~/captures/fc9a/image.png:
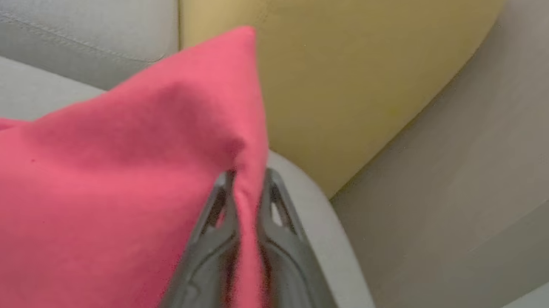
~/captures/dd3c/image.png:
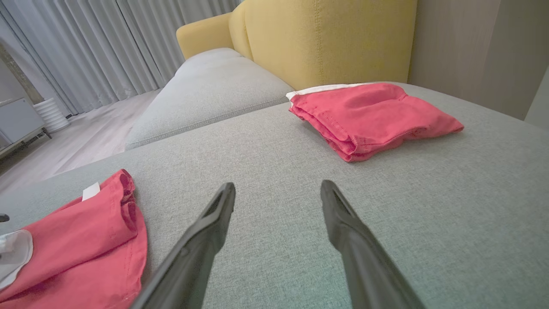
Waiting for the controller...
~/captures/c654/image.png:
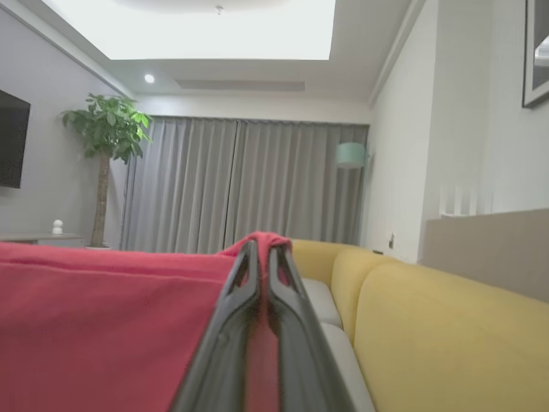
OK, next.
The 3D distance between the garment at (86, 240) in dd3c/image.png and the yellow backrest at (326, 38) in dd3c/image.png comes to 59.0 centimeters.
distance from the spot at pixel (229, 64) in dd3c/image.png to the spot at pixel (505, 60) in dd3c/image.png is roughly 106.2 centimeters
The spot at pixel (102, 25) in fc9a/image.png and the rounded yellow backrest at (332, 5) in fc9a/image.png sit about 28.7 centimeters from each other.
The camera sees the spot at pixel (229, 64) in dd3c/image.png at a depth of 111.5 centimeters.
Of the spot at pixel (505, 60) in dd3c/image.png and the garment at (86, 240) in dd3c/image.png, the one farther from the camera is the spot at pixel (505, 60) in dd3c/image.png.
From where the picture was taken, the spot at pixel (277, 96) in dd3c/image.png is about 62.0 centimeters away.
